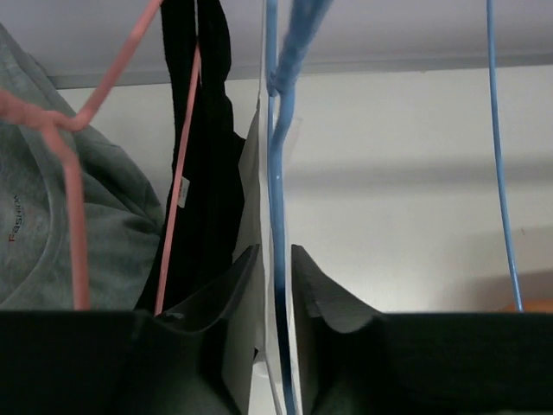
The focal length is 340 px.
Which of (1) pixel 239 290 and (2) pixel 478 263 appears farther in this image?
(2) pixel 478 263

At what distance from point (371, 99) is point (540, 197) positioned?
0.313 m

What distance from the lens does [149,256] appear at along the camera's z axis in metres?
0.392

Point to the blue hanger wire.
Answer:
(278, 199)

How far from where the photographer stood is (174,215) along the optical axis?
0.744ft

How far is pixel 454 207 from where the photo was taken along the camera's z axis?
1.732ft

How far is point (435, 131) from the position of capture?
55.6 centimetres

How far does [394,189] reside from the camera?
0.530 metres

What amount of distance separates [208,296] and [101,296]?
29.8cm

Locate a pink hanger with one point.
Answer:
[177,190]

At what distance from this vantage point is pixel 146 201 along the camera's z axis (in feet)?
1.493

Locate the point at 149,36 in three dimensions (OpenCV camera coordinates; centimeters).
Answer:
(-19.2, -26.1, 49.9)

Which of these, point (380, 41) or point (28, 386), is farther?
point (380, 41)

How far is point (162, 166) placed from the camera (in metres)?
0.524

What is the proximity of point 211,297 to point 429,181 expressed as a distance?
20.53 inches

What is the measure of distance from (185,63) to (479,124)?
0.532m

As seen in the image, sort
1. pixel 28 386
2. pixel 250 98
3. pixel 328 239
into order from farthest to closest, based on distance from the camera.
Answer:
1. pixel 250 98
2. pixel 328 239
3. pixel 28 386

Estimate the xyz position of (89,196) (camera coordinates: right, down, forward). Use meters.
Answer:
(-0.184, -0.016, 0.327)

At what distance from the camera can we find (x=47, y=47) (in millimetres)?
506
